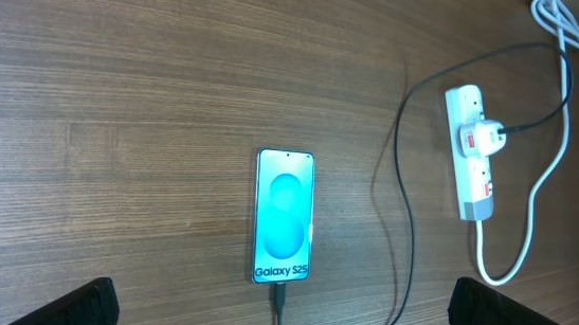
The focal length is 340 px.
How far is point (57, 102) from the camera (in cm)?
29.2
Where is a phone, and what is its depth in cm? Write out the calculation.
Location: (284, 178)
Opposite edges: (281, 280), (286, 150)
Size in pixels = √((286 − 281)² + (280 − 150)²) = 130 px
Real size ≈ 14.4 cm
Distance from the camera = focal length × real size / size in pixels = 340 × 14.4 / 130 = 37.7 cm
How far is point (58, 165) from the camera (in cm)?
29.1
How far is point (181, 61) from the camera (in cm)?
34.1
